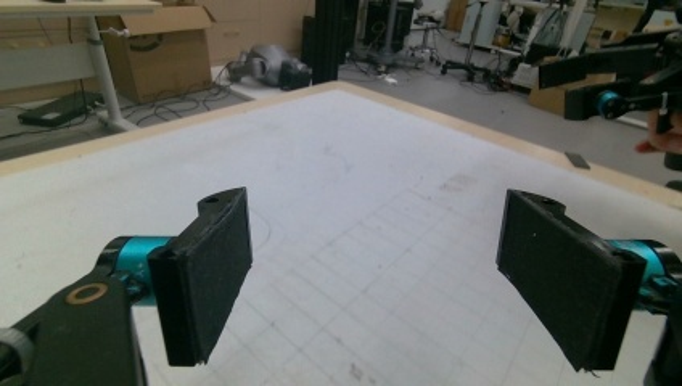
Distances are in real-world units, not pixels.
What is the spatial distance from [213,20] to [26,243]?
2399mm

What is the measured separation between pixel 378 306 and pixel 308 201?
0.125 metres

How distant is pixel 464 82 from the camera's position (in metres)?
3.319

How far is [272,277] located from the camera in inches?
9.48

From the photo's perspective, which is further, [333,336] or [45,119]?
[45,119]

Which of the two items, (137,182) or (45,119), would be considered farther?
(45,119)

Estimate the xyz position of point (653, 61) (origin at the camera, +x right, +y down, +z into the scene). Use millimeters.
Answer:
(245, -103, 272)

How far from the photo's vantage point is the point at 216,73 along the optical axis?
103.50 inches

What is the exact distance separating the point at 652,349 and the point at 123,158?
18.09 inches

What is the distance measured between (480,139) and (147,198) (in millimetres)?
420

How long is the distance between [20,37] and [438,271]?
2.537 meters

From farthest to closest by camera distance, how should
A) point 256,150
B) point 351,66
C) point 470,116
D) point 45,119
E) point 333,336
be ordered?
point 351,66, point 470,116, point 45,119, point 256,150, point 333,336

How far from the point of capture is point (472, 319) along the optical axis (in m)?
0.226

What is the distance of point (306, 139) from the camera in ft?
1.413

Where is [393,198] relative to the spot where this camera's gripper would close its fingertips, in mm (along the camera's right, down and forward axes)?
(40, -2, 223)

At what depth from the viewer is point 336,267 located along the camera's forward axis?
0.833ft

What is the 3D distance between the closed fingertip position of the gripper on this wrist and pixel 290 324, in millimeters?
127

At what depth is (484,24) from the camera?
13.007 feet

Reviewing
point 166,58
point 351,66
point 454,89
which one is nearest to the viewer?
point 166,58

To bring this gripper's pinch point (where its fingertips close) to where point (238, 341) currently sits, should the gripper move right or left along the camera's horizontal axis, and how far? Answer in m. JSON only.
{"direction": "left", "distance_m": 0.068}

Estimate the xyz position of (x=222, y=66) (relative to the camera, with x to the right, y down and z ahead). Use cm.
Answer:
(-93.5, -99.8, 274.3)

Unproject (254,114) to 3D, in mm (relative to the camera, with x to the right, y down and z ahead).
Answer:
(-119, -107, 479)

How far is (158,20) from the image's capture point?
1.983 meters

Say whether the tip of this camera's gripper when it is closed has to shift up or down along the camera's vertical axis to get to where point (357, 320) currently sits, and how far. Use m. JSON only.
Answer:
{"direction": "down", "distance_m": 0.072}

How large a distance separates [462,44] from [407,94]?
2000mm

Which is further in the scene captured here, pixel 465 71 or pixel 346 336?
pixel 465 71

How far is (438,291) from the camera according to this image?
0.243m
